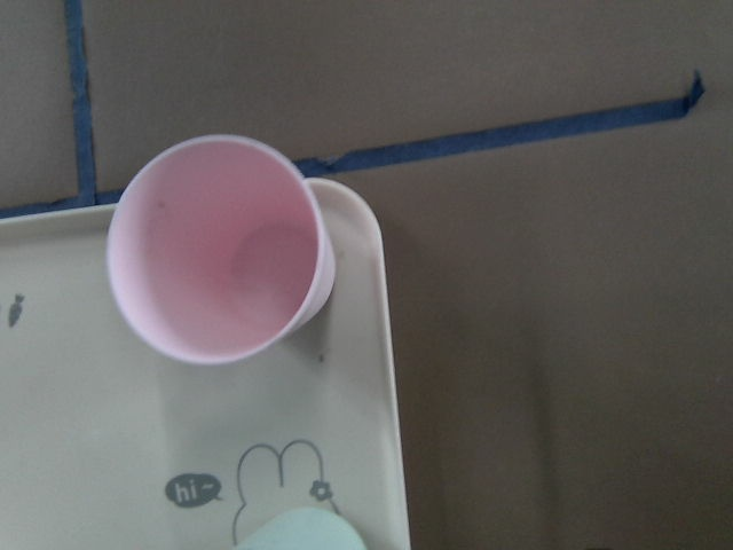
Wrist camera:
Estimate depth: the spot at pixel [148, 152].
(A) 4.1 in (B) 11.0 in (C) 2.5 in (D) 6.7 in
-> B
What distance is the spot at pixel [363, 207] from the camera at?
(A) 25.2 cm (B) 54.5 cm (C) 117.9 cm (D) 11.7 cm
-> A
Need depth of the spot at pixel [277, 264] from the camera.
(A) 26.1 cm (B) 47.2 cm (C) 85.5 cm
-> A
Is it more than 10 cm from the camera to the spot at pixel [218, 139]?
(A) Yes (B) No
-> A
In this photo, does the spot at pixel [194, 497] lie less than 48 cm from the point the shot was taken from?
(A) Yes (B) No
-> A
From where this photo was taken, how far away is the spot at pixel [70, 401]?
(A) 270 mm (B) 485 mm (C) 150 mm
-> A
